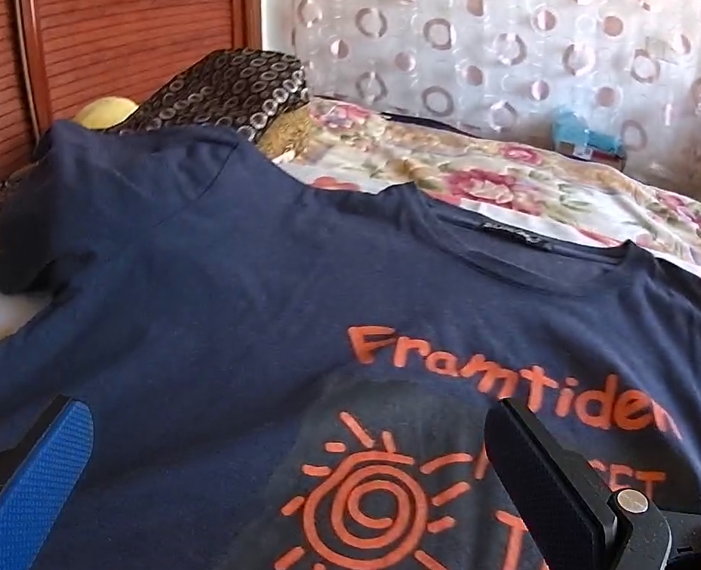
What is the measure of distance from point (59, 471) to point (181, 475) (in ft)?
0.353

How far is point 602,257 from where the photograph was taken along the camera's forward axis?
1.110 feet

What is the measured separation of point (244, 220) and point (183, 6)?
3.199 ft

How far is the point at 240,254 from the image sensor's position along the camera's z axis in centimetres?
31.5

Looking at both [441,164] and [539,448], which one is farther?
[441,164]

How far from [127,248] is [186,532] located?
20.4 centimetres

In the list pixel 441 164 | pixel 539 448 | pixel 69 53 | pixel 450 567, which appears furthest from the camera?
pixel 441 164

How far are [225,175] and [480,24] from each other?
1.810 m

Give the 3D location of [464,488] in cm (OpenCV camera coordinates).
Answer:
(5.1, 8.7, 18.5)

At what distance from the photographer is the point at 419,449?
202 millimetres

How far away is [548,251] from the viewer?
0.346m

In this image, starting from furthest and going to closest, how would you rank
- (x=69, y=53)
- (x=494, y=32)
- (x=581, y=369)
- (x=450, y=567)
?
(x=494, y=32) > (x=69, y=53) > (x=581, y=369) > (x=450, y=567)

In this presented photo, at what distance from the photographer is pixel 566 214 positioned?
99.2cm

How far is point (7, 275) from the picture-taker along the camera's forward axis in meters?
0.277

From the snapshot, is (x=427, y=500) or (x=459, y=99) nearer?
(x=427, y=500)

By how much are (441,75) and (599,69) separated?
71.6 centimetres

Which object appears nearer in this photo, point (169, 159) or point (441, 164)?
point (169, 159)

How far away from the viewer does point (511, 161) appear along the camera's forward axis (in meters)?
1.176

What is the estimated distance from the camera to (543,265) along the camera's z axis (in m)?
0.330

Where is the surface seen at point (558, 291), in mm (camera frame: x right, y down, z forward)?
(147, 5, 307)

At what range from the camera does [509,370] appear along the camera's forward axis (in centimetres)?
24.5

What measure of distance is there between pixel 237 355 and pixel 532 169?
1105mm

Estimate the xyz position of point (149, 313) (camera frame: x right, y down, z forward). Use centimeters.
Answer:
(-11.8, 1.8, 25.8)
